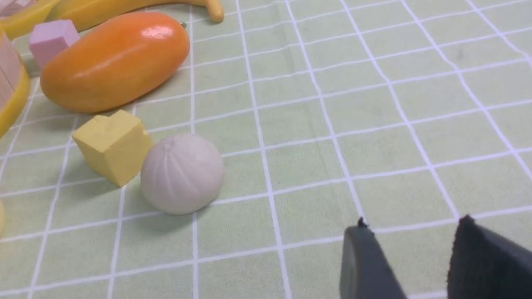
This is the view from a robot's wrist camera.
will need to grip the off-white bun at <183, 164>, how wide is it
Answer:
The off-white bun at <183, 164> is roughly 4.9 centimetres across.
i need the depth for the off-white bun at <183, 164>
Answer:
From the lens, the off-white bun at <183, 164> is about 27.0 centimetres away.
